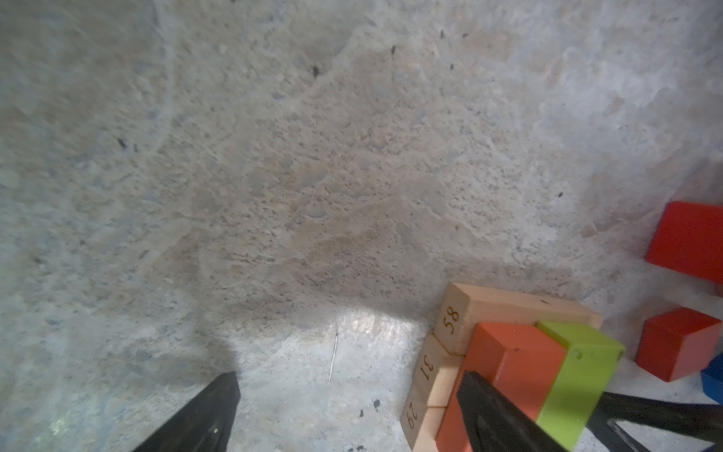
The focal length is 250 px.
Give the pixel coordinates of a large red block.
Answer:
[688, 242]

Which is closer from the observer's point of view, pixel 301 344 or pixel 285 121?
pixel 285 121

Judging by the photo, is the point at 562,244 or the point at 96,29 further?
the point at 562,244

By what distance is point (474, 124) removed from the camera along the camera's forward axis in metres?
0.092

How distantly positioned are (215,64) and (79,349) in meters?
0.096

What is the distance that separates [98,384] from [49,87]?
0.288ft

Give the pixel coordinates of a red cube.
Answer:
[676,341]

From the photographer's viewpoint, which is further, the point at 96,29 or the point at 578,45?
the point at 578,45

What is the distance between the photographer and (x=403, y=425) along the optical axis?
123 millimetres

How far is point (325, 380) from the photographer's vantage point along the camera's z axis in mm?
109

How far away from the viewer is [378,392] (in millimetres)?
117

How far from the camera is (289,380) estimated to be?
0.343ft

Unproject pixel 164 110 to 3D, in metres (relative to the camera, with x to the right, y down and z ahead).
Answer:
(-0.052, -0.034, 0.071)

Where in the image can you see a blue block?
[714,383]

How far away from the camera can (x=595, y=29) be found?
0.093 metres

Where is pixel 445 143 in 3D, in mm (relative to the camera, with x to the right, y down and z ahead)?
(34, -32, 92)

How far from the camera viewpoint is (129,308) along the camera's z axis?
8.3cm

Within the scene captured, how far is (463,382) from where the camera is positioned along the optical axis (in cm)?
9.5

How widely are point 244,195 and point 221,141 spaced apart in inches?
0.63

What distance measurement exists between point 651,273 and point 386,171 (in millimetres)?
161
